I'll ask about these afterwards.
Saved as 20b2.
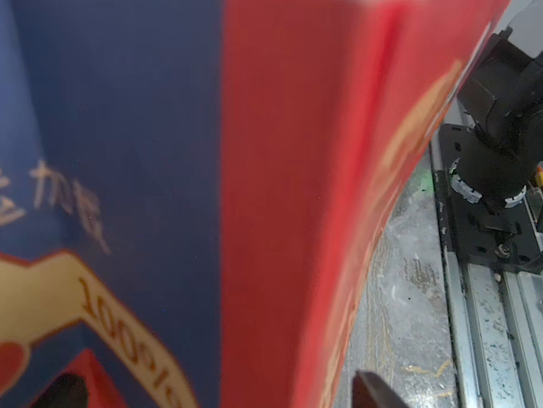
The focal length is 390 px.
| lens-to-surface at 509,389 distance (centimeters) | 33.2 |
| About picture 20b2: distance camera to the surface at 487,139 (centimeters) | 40.8 |
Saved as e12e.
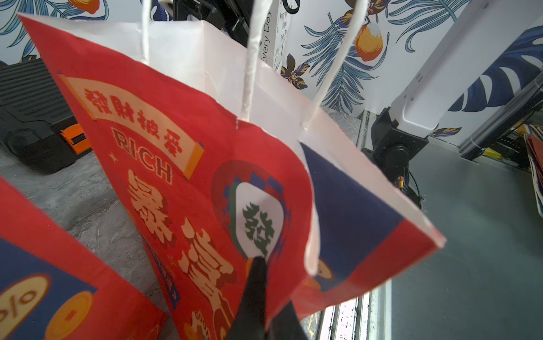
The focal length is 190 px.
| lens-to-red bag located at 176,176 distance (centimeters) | 12.2 |
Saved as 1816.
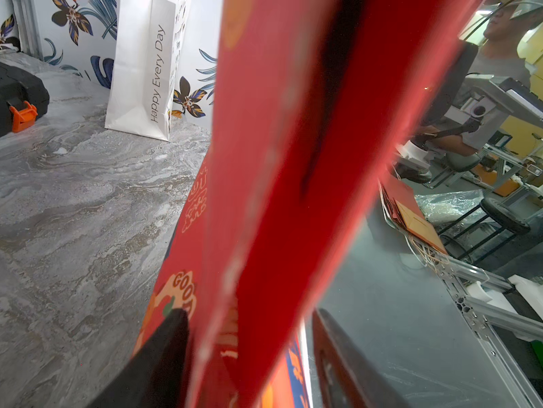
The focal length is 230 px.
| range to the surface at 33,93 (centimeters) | 37.1 |
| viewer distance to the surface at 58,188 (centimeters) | 33.4 |
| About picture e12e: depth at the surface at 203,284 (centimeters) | 14.9 |
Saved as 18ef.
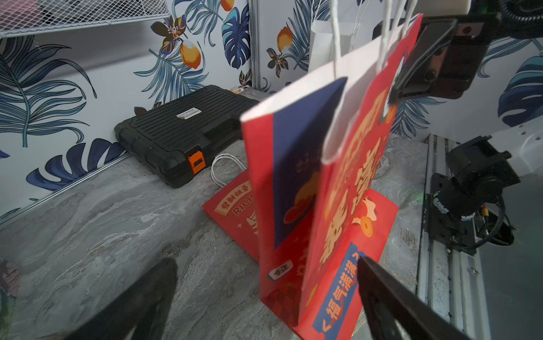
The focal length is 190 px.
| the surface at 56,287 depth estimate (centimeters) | 30.7 |
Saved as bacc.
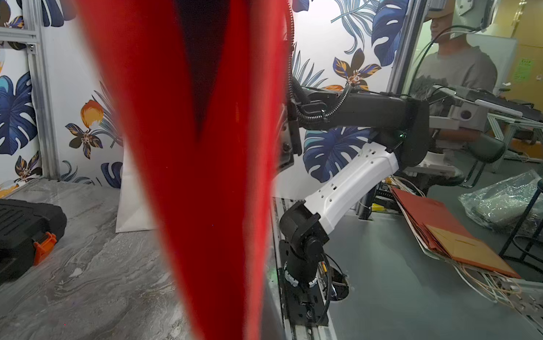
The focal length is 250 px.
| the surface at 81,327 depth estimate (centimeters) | 38.5 |
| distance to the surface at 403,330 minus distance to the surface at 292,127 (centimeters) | 20.9 |
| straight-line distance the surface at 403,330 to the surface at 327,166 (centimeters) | 41.8 |
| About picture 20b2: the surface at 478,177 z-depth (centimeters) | 43.3 |
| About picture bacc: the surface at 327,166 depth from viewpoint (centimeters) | 80.8 |
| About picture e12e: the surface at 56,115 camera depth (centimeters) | 32.3 |
